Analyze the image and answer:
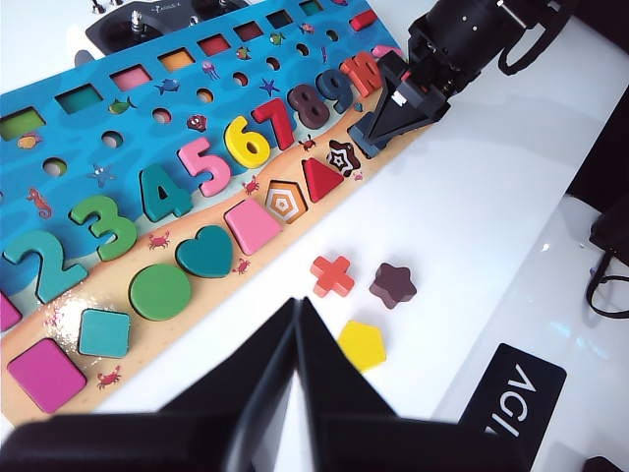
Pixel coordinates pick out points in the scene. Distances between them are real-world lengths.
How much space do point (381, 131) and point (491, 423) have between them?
260 millimetres

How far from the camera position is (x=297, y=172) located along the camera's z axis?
1.278 feet

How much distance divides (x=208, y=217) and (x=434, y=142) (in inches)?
9.77

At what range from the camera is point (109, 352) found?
29.1cm

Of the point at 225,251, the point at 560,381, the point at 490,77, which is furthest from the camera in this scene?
the point at 490,77

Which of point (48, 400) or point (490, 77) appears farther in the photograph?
point (490, 77)

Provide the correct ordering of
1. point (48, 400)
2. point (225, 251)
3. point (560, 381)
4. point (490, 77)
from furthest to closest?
1. point (490, 77)
2. point (560, 381)
3. point (225, 251)
4. point (48, 400)

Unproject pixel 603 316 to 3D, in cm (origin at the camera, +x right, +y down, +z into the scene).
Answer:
(29.7, 8.3, 47.3)

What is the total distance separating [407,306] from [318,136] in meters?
0.17

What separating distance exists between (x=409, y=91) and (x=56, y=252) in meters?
0.25

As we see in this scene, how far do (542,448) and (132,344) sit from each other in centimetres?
34.7

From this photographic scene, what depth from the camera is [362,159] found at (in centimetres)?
41.8

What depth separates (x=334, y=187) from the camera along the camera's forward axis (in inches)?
15.52

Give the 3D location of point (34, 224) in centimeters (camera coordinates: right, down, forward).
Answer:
(-19.0, -0.8, 29.6)

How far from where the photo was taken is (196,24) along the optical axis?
0.39 meters

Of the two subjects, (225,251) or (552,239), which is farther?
(552,239)

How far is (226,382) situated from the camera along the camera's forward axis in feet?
0.25

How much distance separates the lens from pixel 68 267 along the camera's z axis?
0.30 m

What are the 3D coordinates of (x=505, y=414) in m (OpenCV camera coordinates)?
(0.158, 0.153, 0.388)

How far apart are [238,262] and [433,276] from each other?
0.17 metres

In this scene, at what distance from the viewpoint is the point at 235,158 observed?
36.9 cm

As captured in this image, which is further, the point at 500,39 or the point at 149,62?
the point at 149,62

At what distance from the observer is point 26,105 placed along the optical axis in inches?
12.36
